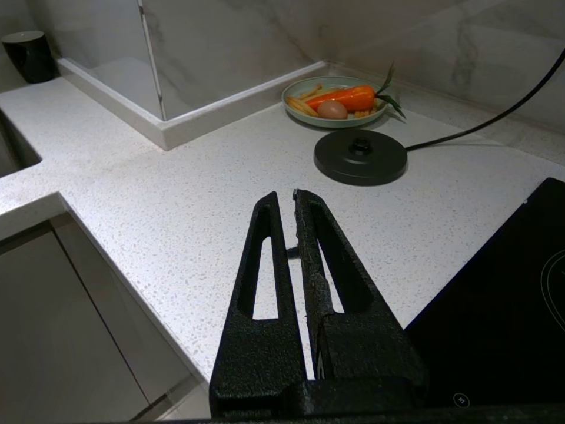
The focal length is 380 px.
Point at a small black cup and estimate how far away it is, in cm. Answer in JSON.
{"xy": [26, 46], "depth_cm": 78.9}
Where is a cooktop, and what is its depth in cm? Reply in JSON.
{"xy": [523, 333], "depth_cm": 34.0}
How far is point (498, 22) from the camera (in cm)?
53.3
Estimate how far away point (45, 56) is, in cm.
81.9
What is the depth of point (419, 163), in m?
0.558
